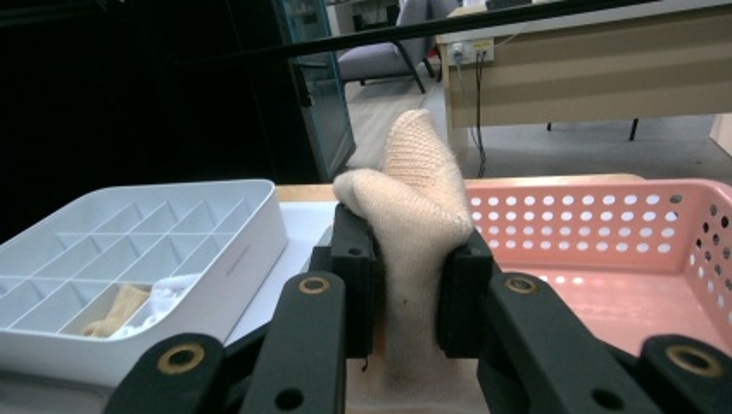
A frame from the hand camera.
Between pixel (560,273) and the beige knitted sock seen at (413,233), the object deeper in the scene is pixel (560,273).
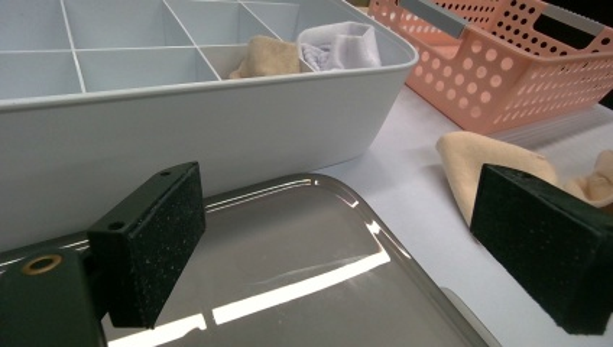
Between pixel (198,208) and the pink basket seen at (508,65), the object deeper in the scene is the pink basket seen at (508,65).
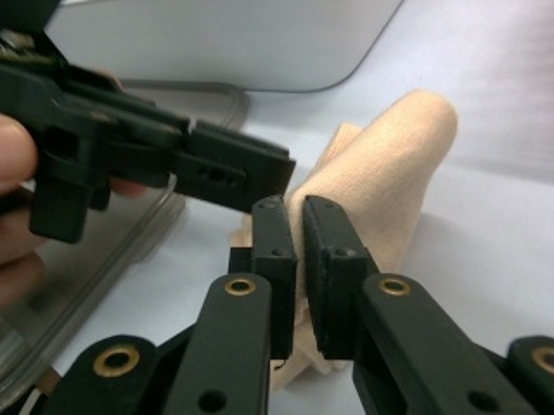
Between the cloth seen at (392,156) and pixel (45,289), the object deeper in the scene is pixel (45,289).
